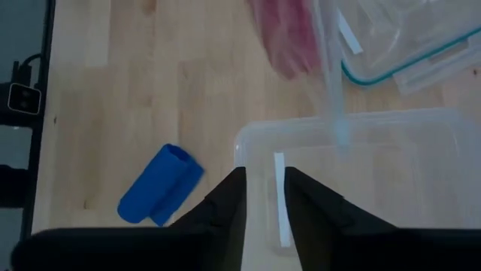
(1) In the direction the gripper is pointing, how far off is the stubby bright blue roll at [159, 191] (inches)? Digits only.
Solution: 7.0
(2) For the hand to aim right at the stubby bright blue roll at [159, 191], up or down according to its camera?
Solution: down
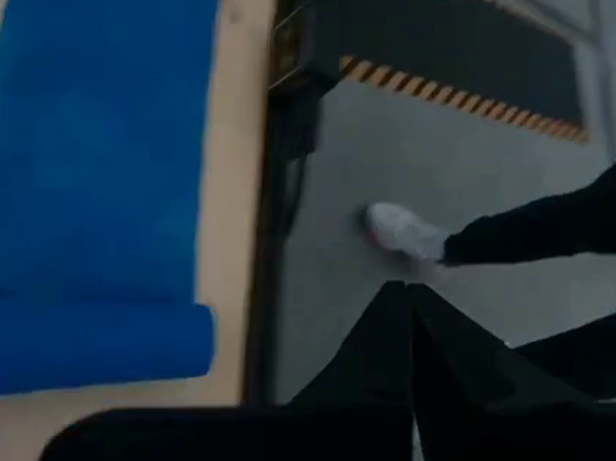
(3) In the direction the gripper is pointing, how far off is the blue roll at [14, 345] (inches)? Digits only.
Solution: 2.2
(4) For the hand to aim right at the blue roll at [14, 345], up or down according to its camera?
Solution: down
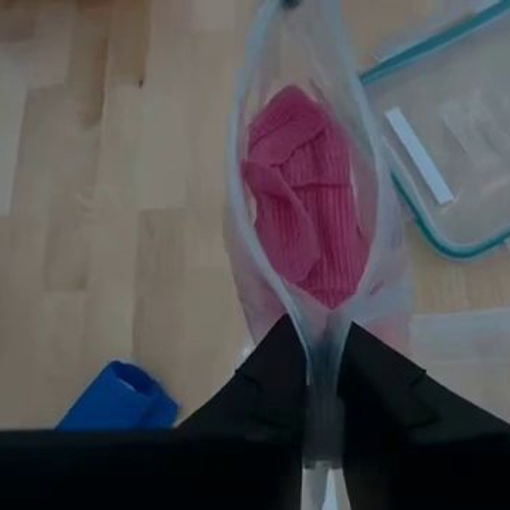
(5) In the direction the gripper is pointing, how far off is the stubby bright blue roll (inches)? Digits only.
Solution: 6.6
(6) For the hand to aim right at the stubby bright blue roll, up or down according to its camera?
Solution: down
